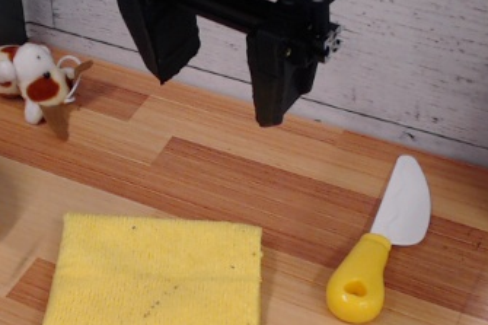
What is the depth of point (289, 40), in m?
0.303
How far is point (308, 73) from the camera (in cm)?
33.8
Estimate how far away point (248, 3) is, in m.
0.318
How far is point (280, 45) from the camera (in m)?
0.301
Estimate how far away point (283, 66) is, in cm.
30.8
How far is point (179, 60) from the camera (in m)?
0.374
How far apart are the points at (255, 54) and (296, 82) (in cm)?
3.6
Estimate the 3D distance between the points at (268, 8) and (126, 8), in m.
0.061
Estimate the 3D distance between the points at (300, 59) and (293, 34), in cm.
1.4
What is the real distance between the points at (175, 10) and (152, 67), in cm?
2.6
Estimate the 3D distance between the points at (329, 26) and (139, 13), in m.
0.078
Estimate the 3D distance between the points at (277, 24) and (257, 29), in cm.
0.9
